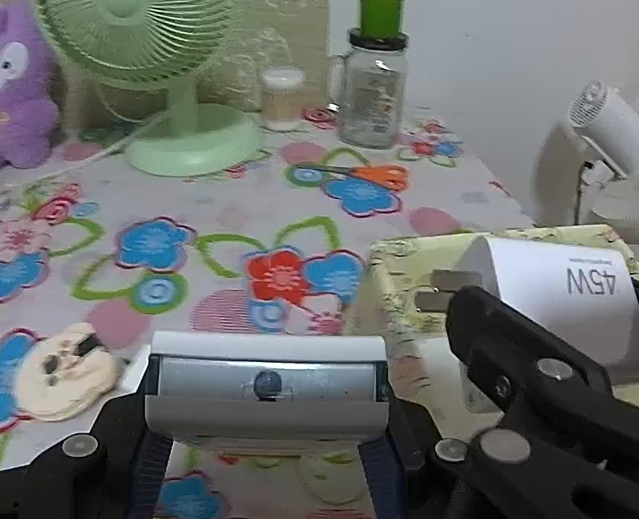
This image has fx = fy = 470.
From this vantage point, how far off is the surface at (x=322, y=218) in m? It's about 0.452 m away.
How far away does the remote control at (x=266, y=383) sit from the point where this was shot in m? I'd estimate 0.083 m.
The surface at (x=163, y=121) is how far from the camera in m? The surface at (x=163, y=121) sits about 0.552 m away.
